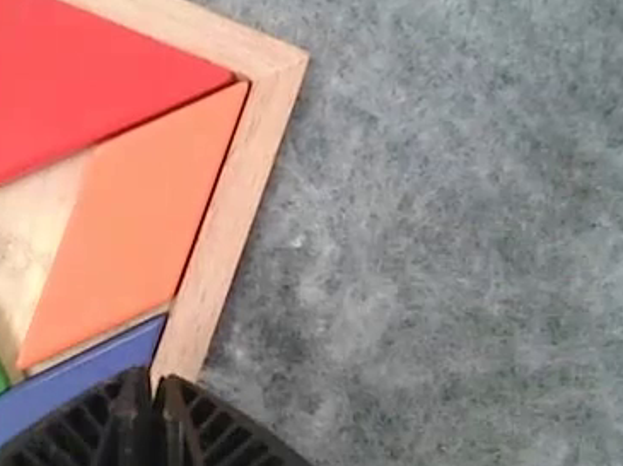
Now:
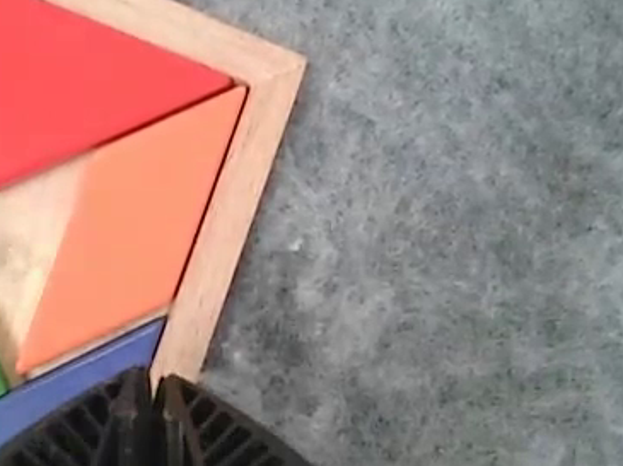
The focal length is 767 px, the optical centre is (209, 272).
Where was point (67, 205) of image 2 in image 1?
[68, 201]
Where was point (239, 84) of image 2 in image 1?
[241, 79]
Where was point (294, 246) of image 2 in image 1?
[296, 243]
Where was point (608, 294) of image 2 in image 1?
[612, 291]
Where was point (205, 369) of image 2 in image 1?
[206, 367]
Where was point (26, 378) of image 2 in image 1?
[26, 374]
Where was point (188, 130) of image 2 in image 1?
[190, 126]
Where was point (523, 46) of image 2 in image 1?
[527, 42]
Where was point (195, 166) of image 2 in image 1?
[197, 162]
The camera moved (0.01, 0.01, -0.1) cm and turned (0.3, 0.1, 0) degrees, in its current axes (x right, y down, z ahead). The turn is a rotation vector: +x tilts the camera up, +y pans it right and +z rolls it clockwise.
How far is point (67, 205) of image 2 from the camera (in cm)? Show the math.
Match in image 1: (68, 201)
Lens distortion: small
Without the rotation = (68, 201) rotated by (-0.3, -0.1, 0) degrees = (67, 205)
Disparity in x = 67 - 67 = 0 px, too small to triangulate
Depth: about 16.1 cm
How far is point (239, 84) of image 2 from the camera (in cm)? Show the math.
Match in image 1: (241, 79)
Lens distortion: small
Without the rotation = (241, 79) rotated by (-0.3, -0.1, 0) degrees = (240, 83)
Disparity in x = 240 - 239 = 1 px, too small to triangulate
Depth: about 16.2 cm
